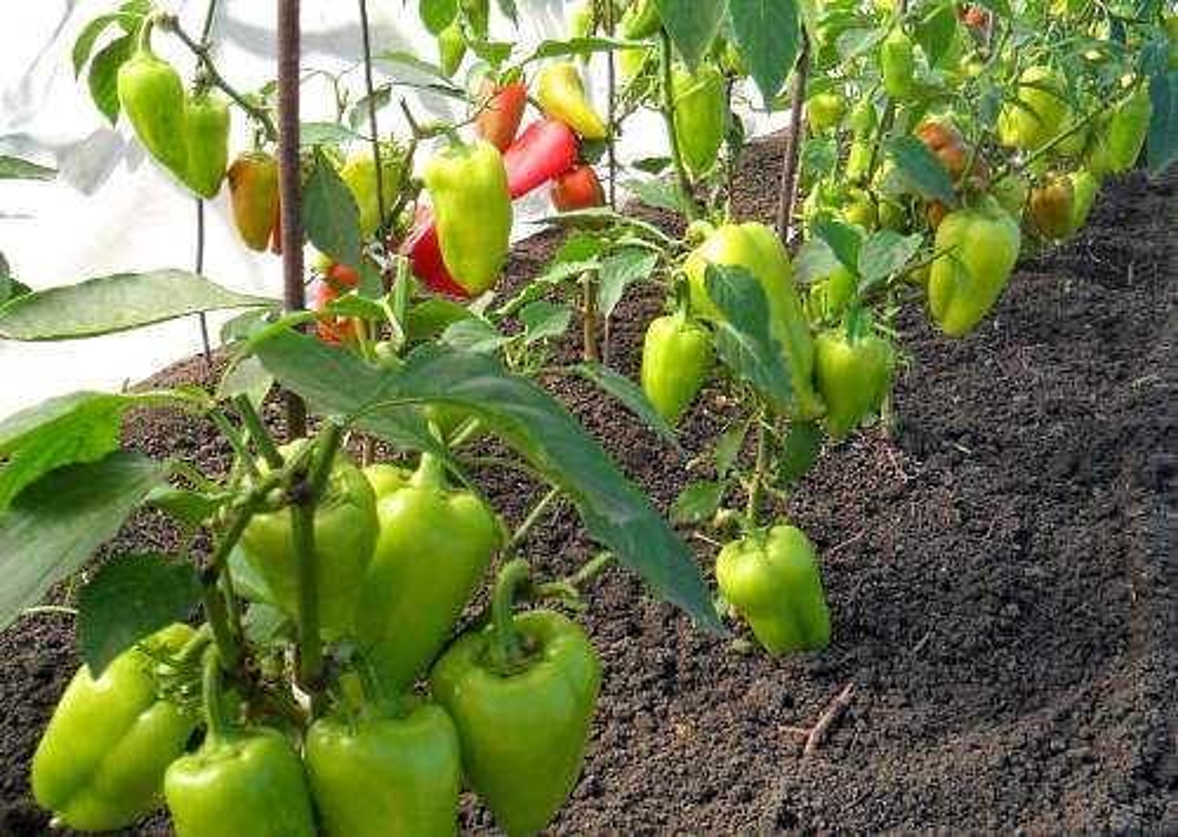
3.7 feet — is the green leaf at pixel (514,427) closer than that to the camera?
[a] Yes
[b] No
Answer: a
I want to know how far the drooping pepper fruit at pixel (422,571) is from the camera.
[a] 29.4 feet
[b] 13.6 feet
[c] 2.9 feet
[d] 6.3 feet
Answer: c
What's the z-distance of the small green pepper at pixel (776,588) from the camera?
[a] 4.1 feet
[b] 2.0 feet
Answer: a
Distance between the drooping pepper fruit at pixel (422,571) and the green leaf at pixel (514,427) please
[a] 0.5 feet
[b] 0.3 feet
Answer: a
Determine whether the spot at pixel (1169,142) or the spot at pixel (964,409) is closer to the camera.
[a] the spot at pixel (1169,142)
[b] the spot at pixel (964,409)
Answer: a
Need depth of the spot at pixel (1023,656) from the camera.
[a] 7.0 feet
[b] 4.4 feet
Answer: b
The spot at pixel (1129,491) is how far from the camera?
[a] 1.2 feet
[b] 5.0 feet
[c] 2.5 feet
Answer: b
